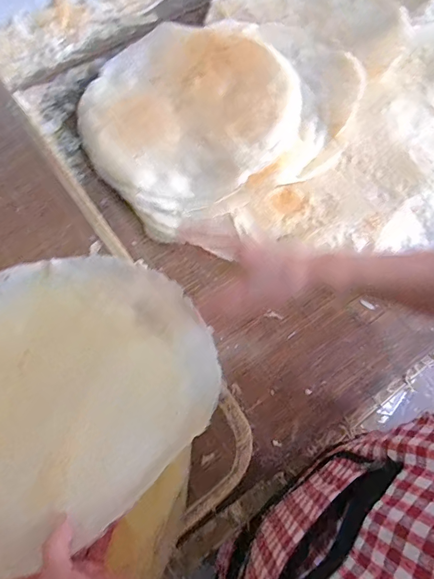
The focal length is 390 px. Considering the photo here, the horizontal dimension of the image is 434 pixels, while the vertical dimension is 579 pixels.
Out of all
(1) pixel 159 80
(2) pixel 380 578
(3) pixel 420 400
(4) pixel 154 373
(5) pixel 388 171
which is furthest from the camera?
(3) pixel 420 400

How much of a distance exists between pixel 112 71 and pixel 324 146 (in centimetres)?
38.8

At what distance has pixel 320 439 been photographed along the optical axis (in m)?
0.463

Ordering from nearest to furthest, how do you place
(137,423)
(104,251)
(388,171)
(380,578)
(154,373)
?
1. (380,578)
2. (137,423)
3. (154,373)
4. (104,251)
5. (388,171)

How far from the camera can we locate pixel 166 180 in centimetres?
58.5

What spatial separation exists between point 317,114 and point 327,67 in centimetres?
10.3

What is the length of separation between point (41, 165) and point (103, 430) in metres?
0.418

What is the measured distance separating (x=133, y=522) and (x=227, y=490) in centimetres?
10.2

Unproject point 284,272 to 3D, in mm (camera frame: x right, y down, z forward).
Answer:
(62, -15, 351)

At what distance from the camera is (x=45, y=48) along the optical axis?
718 millimetres

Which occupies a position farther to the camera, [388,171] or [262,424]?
[388,171]

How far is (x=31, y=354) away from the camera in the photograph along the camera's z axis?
0.458m

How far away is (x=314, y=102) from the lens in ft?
2.077

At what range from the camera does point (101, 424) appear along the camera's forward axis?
1.324 feet

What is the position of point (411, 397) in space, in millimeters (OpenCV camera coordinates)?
(628, 348, 1251)

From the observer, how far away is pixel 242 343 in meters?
0.508

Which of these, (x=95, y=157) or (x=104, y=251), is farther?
(x=95, y=157)

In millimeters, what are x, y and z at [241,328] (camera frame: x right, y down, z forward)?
(32, 52, 516)

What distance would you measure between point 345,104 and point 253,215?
0.247 metres

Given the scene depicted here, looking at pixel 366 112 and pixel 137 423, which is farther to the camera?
pixel 366 112

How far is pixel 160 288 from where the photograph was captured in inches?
20.06

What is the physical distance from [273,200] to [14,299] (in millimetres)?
383

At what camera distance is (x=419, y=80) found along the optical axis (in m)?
0.652
